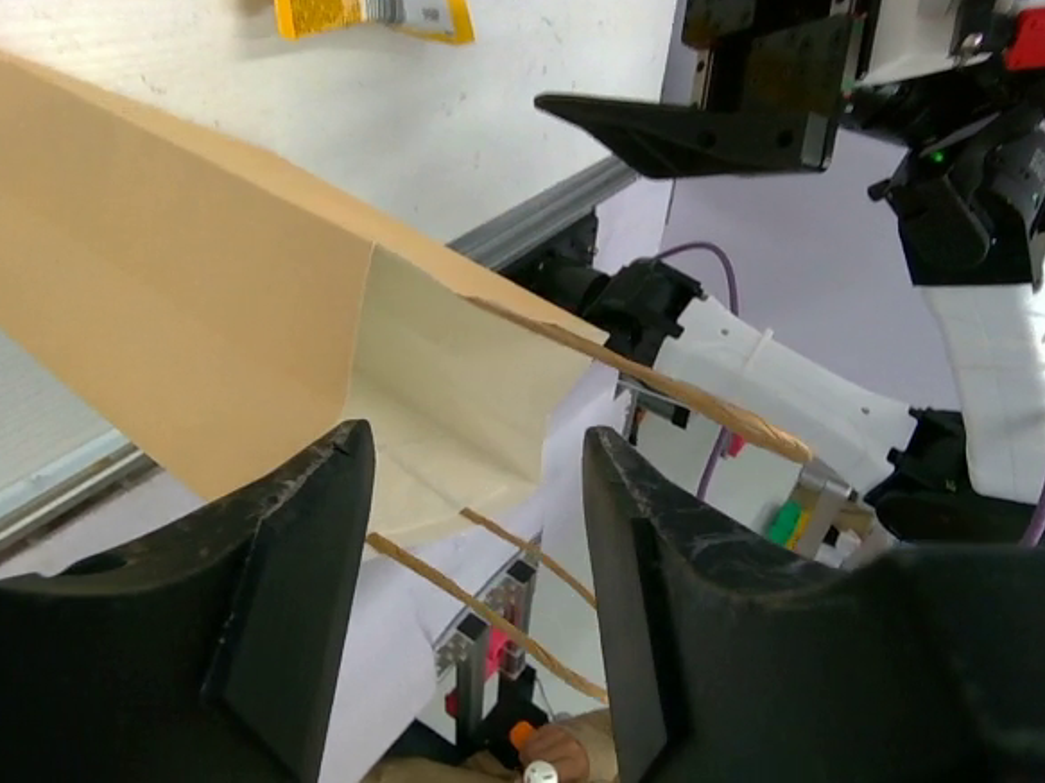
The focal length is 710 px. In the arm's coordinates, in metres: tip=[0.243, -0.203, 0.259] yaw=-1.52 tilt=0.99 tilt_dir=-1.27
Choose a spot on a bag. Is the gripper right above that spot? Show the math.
Bag: at (210, 307)
Spot straight below the gripper: (295, 348)
Error right in the image ≈ -0.003 m
Error up in the image ≈ 0.003 m
Image right, in the arm's axes = (cos(yaw), sin(yaw)) = (cos(-1.52), sin(-1.52)) = (0.051, -0.999)
Image up, in the arm's axes = (-sin(yaw), cos(yaw)) = (0.999, 0.051)
Move = error right × image right + error up × image up = -0.003 × (0.051, -0.999) + 0.003 × (0.999, 0.051) = (0.003, 0.003) m
Goal = tip + move = (0.243, -0.203) + (0.003, 0.003) = (0.246, -0.200) m
Distance to move = √(0.003² + 0.003²) = 0.004 m
Lined up (within 0.02 m)? 0.004 < 0.02, so yes
